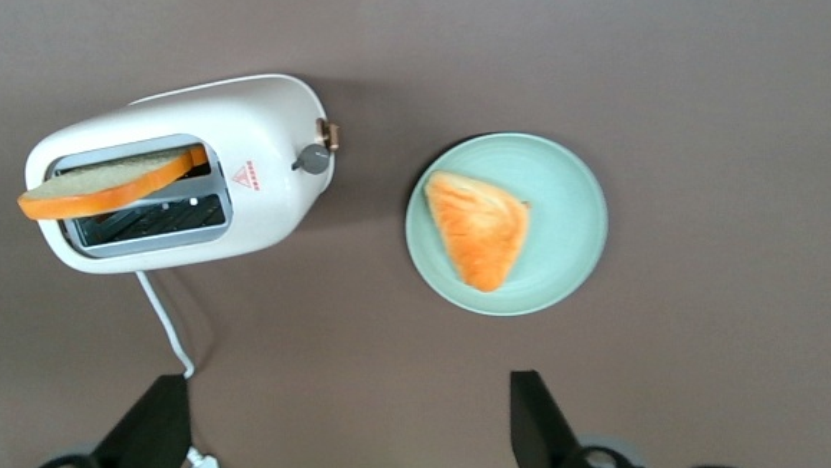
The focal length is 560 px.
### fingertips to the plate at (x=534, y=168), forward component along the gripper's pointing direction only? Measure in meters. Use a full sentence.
Projected onto the approach axis, the distance from the fingertips to the plate at (x=534, y=168) comes to 0.413 meters.

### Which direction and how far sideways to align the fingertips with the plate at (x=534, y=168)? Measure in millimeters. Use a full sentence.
Measured left/right from the fingertips, the plate at (x=534, y=168) sits 155 millimeters to the right.

